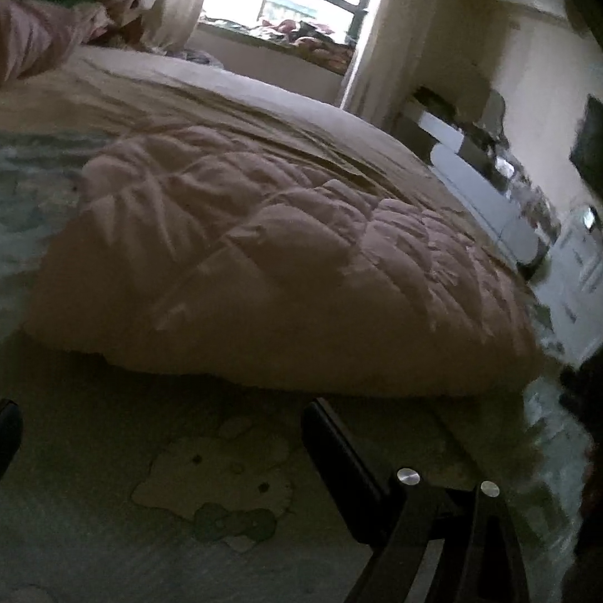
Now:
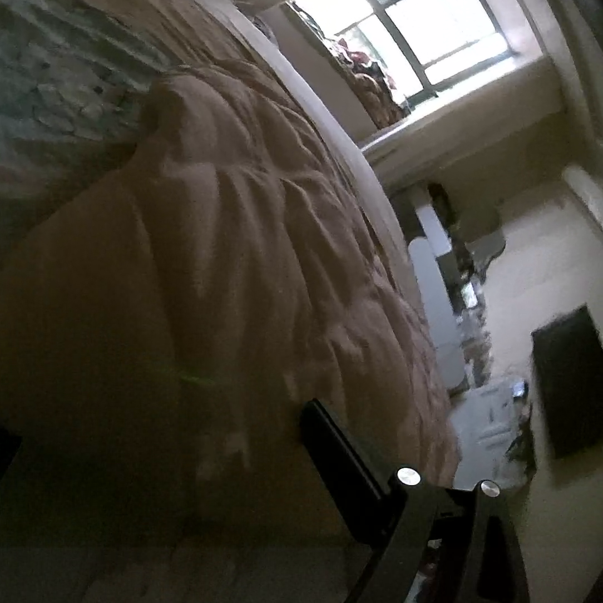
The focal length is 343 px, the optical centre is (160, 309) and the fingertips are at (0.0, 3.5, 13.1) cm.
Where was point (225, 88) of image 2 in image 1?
[119, 150]
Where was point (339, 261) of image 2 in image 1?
[222, 197]
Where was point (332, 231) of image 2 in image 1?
[215, 184]
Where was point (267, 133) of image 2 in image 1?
[158, 156]
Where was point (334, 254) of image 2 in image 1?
[215, 195]
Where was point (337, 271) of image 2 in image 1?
[224, 202]
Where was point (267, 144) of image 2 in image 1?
[160, 162]
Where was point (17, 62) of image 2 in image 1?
[16, 196]
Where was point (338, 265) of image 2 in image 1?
[223, 199]
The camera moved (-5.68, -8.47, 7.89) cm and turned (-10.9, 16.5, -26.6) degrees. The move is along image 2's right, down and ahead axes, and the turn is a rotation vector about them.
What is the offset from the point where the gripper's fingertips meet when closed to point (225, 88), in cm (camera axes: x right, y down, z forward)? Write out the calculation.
Same point in image 1: (119, 150)
Lens distortion: large, but it mostly cancels out here
Corrected for the turn = (119, 150) rotated by (10.9, -16.5, 26.6) degrees = (113, 27)
Disparity in x = 113 - 225 = -112 px
Pixels from centre = 113 - 160 = -47 px
Depth = (focal length * move right - pixels from centre * move ahead) / disparity = (343 * (-5.68) - (-47) * 7.89) / (-112) = (-1948.24 - (-370.83)) / (-112) = -1577.41 / (-112) = 14.1 cm
Right of the camera ~ 3.2 cm
Down from the camera ~ -10.9 cm
From the fingertips = (right, down, depth) - fingertips = (3.2, -10.9, 14.1) - (0.0, 3.5, 13.1) = (3.2, -14.4, 1.0) cm
Between the fingers? no
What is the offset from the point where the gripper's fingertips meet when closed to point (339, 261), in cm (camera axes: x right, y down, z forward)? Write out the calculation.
Same point in image 1: (222, 197)
Lens distortion: too large to triangulate
Estimated depth ~ 13.9 cm
Right of the camera ~ 8.1 cm
Down from the camera ~ -2.2 cm
From the fingertips = (right, down, depth) - fingertips = (8.1, -2.2, 13.9) - (0.0, 3.5, 13.1) = (8.1, -5.7, 0.8) cm
Between the fingers? no
